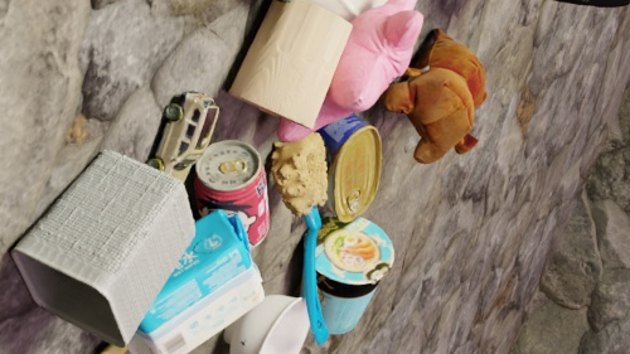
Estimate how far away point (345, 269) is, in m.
1.346
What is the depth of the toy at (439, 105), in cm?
144.5
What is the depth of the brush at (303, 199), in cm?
123.8
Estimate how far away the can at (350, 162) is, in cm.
131.1
